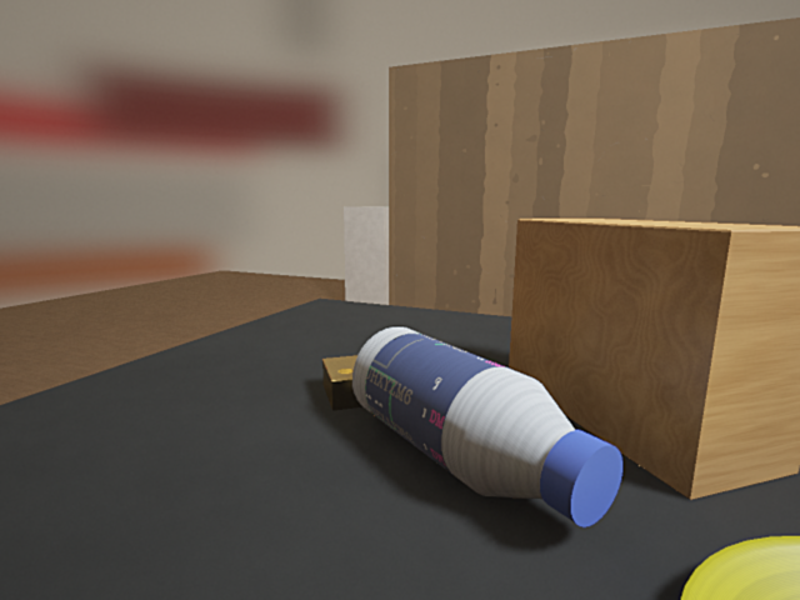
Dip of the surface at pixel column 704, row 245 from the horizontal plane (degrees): 90 degrees
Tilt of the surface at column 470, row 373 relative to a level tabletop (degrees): 18 degrees
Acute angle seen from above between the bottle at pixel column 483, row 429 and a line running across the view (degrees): 56 degrees
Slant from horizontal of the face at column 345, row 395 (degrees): 90 degrees
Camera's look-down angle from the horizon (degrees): 12 degrees
